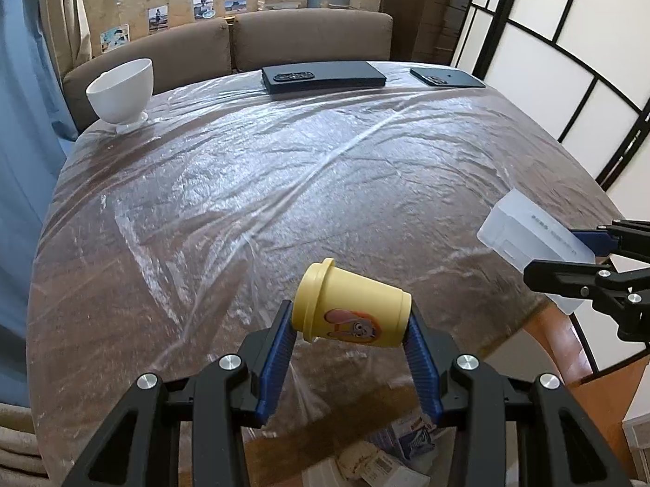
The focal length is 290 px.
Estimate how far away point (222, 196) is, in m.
0.18
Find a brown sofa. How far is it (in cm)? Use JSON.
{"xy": [266, 45], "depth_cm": 111.4}
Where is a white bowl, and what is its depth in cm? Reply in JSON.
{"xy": [122, 91], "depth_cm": 17.6}
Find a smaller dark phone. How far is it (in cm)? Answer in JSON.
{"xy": [447, 77], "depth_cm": 37.8}
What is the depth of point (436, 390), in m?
0.07
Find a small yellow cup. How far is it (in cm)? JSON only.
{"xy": [352, 311], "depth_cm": 9.9}
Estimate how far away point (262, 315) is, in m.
0.14
